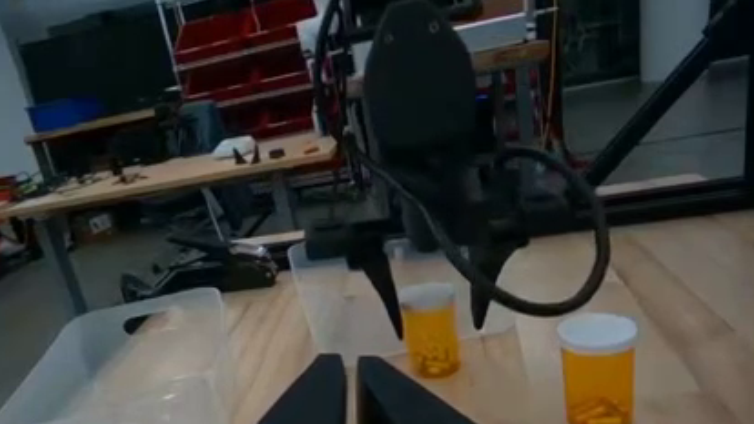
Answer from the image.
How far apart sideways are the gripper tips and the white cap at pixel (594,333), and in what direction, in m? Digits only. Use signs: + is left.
-0.168
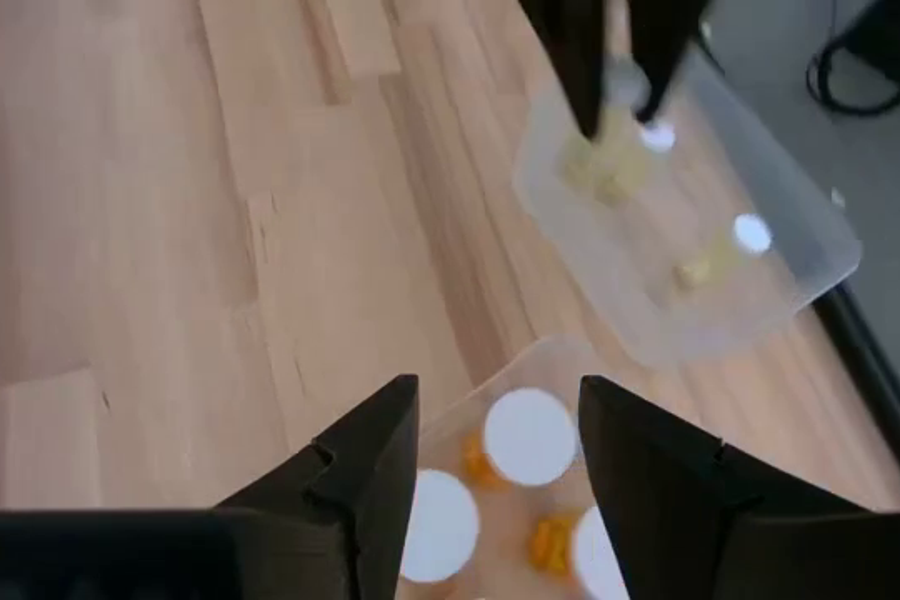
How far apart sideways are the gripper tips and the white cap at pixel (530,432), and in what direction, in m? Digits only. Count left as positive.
-0.024
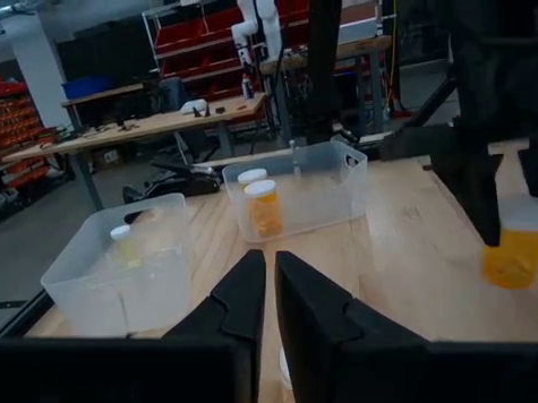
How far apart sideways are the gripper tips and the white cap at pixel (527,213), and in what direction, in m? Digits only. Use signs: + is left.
-0.209
